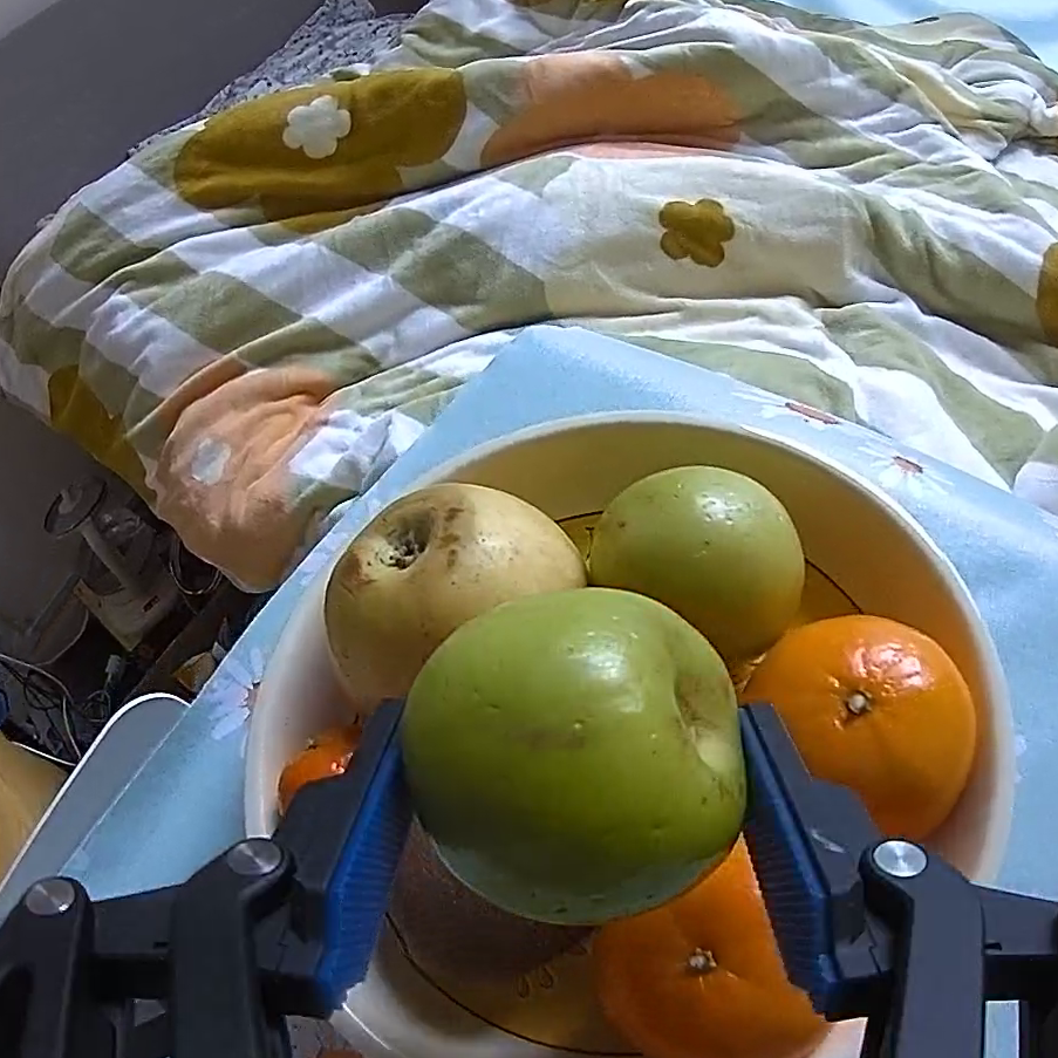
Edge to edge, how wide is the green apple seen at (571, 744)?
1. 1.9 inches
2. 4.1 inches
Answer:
1. 1.9 inches
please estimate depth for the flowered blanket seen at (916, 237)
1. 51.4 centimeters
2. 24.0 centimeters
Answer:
1. 51.4 centimeters
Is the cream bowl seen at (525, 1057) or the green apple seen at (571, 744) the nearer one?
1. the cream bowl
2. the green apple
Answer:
2. the green apple
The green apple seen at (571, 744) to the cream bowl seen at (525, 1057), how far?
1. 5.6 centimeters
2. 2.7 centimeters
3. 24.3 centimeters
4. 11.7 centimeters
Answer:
4. 11.7 centimeters
